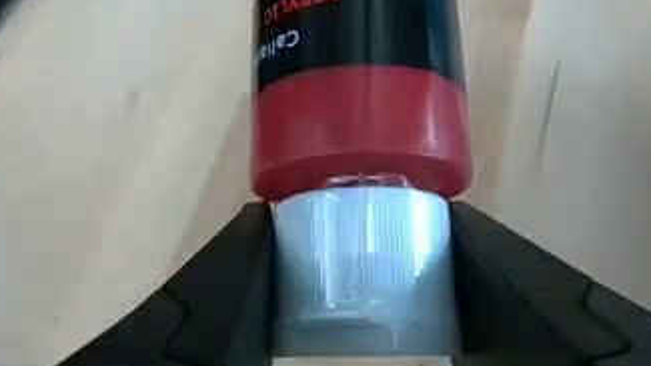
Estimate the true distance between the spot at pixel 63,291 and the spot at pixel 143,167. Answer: Approximately 35 mm
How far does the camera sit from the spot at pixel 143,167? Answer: Approximately 162 mm
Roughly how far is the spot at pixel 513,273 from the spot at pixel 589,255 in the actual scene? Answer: Approximately 101 mm
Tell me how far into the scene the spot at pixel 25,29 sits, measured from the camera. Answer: Approximately 172 mm
